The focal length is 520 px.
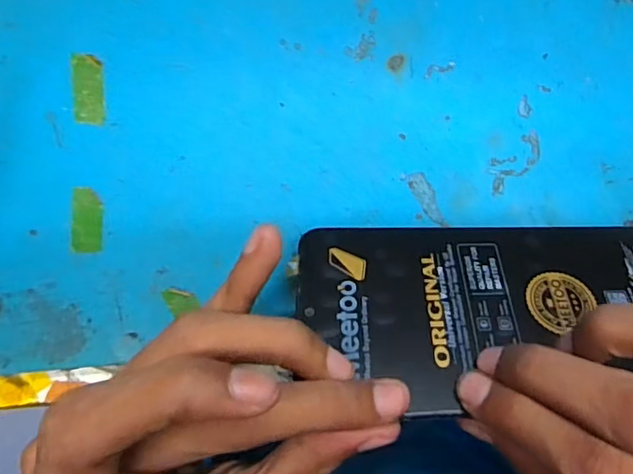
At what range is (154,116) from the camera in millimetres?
200

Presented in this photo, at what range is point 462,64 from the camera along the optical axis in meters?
0.20

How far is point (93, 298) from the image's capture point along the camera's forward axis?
20.3 cm

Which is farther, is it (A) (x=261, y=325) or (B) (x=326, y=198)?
(B) (x=326, y=198)

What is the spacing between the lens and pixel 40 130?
0.654 ft

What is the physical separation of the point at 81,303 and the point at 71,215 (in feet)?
0.10

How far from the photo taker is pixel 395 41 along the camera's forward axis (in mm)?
194

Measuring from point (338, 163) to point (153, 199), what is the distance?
0.07 meters

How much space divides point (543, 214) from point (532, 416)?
9.4cm

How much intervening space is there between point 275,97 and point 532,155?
0.10 m

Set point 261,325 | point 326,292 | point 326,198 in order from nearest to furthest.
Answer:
point 261,325, point 326,292, point 326,198

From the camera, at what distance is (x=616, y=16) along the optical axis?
193mm

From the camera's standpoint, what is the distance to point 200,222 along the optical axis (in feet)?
0.66

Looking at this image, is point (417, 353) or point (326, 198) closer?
point (417, 353)

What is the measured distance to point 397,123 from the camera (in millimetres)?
197

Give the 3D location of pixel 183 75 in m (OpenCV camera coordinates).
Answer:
(-0.047, -0.060, 0.198)

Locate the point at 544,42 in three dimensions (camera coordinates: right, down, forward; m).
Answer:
(0.092, -0.079, 0.194)

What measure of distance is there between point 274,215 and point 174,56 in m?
0.07

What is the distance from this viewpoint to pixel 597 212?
199mm

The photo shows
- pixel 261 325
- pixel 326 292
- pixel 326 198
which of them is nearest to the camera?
pixel 261 325

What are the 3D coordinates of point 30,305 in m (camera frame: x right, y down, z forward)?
(-0.098, 0.024, 0.203)

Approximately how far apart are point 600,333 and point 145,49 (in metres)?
0.18
